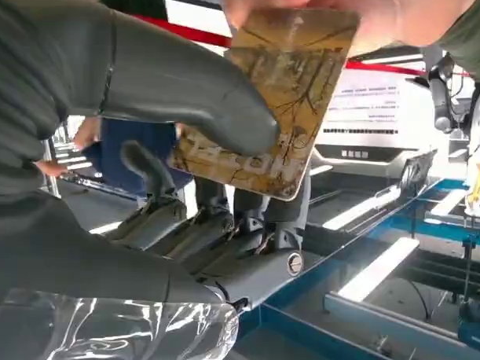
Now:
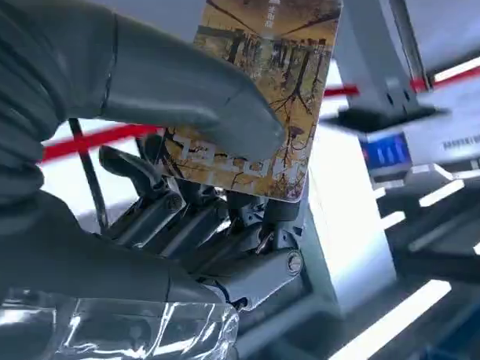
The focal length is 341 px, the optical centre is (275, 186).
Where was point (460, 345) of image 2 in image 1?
[289, 302]
